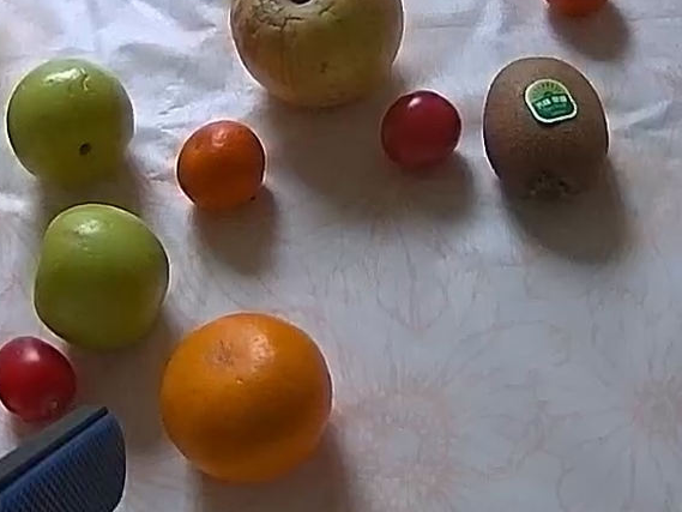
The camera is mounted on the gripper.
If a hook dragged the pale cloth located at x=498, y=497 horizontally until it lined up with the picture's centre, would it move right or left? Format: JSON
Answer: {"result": "left"}
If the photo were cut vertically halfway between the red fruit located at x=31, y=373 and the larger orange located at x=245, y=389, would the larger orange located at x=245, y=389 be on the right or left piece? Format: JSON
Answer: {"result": "right"}
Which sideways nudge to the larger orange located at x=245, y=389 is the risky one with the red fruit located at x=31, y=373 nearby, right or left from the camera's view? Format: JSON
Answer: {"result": "left"}
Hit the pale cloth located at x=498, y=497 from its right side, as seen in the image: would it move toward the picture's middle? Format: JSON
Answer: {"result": "yes"}
